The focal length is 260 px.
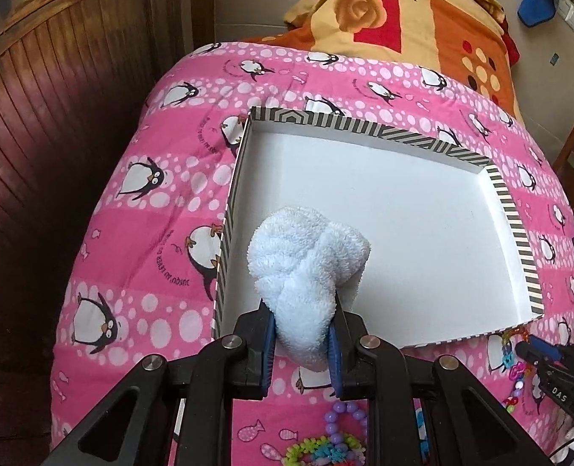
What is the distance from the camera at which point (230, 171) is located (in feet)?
0.796

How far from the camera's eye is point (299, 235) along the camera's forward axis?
0.105 m

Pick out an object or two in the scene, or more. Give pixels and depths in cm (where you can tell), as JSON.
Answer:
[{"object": "rolled white towel", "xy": [308, 268], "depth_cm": 9.7}, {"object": "striped box", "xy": [510, 209], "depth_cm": 24.0}, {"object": "purple bead bracelet", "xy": [342, 419]}, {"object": "pink penguin blanket", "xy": [132, 217], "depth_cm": 20.2}]

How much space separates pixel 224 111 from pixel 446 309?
31.2 cm

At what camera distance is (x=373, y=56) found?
35.0 cm

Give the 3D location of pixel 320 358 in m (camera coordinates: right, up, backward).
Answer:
(0.014, -0.052, -0.100)

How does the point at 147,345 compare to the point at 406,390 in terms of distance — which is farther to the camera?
the point at 147,345

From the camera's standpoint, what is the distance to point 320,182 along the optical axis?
0.250 m

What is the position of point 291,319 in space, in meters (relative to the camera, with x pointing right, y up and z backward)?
(0.002, -0.031, -0.091)

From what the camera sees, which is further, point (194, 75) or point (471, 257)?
point (194, 75)

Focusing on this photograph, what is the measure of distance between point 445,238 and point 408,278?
0.239ft

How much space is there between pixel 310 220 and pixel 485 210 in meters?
0.294

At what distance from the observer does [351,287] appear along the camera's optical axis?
126mm

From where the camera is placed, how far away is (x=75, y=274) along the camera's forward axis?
173 millimetres

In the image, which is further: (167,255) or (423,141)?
(423,141)

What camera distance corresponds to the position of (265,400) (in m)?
0.158

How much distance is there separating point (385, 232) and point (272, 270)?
165 mm

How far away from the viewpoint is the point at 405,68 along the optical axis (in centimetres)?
33.3
